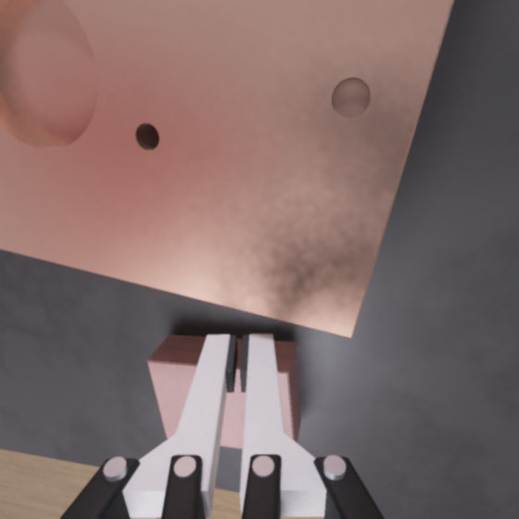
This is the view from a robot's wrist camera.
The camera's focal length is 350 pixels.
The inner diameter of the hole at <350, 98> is 0.3 inches.
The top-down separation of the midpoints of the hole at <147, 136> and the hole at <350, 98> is 2.1 inches.
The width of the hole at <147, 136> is 0.3 inches.
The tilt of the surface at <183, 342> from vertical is 0 degrees.
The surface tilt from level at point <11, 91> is 0 degrees.
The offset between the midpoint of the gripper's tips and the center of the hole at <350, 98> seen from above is 3.3 inches.
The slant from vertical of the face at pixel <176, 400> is 90 degrees.
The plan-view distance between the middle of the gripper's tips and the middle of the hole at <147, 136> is 2.8 inches.
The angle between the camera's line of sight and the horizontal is 64 degrees.
